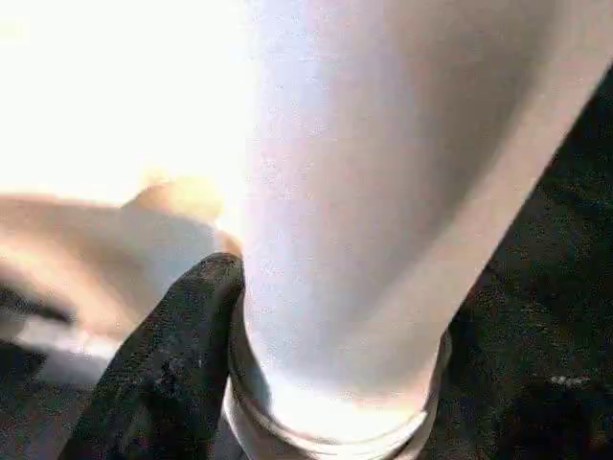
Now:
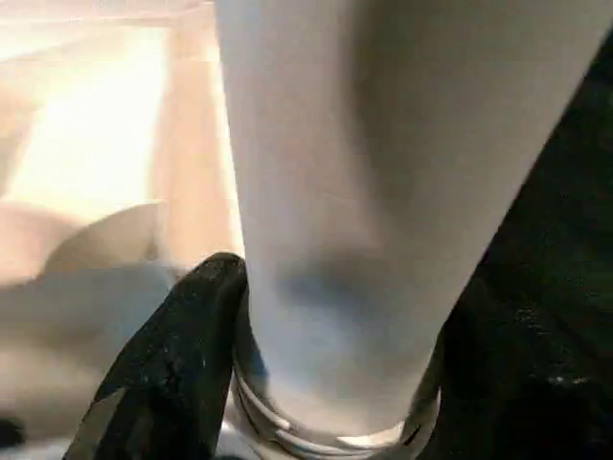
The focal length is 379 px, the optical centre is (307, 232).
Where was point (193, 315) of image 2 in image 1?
on the gripper
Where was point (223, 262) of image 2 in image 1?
on the gripper
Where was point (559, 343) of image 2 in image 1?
on the gripper
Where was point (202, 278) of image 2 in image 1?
on the gripper
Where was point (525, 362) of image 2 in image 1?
on the gripper
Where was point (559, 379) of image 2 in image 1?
on the gripper
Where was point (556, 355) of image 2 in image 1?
on the gripper
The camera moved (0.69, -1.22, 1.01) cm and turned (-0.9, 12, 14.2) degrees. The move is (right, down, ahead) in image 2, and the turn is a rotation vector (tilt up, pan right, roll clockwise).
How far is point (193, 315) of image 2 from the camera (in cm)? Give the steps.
Same point in image 1: it moves with the camera, so can't triangulate
Estimated depth ~ 7.7 cm
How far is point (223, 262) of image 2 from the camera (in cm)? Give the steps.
Same point in image 1: it moves with the camera, so can't triangulate
Estimated depth ~ 9.2 cm
